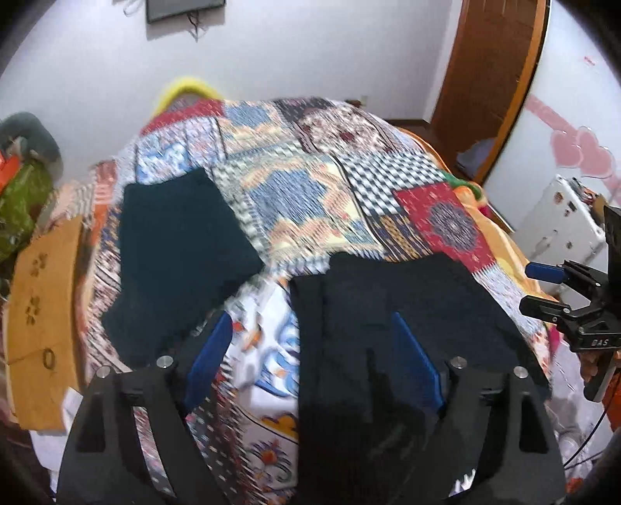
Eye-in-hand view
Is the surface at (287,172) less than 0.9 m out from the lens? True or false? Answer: True.
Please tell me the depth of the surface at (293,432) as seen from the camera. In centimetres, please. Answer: It's roughly 14.8 cm from the lens.
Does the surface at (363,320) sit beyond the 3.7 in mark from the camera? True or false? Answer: True.
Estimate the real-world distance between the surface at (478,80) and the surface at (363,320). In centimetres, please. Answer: Looks like 224.6 cm.
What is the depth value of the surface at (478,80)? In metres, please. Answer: 1.223 m.
